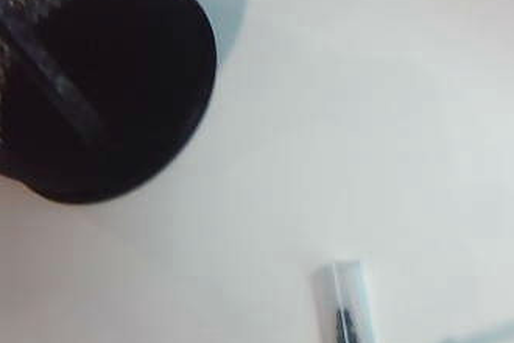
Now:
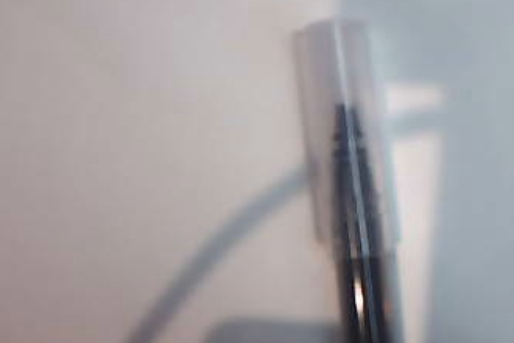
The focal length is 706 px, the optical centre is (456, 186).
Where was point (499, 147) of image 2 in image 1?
out of view
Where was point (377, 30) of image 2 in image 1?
[390, 310]
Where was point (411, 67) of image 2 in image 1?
[408, 335]
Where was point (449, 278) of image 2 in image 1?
out of view
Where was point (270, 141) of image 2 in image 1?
out of view
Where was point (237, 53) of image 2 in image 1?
[306, 318]
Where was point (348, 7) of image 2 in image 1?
[375, 294]
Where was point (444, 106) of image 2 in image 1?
out of view
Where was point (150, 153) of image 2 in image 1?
out of view
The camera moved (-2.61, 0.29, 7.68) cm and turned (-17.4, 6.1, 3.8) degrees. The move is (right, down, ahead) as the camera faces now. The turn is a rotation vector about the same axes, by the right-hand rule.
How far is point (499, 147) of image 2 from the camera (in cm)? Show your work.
Same point in image 1: out of view, so can't triangulate
Depth by eye ≈ 12.1 cm
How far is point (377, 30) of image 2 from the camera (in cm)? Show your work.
Same point in image 1: (390, 310)
Lens distortion: small
Without the rotation = (390, 310) rotated by (17.4, -6.1, -3.8) degrees = (315, 101)
Disparity in y = 101 − 30 = 71 px
Pixels from centre = 101 − 186 = -85 px
Depth = (focal length × move down − pixels from centre × move ahead) ÷ disparity = (706 × 0.29 − (-85) × 7.68) ÷ 71 = (204.74 − (-652.8)) ÷ 71 = 857.54 ÷ 71 = 12.1 cm
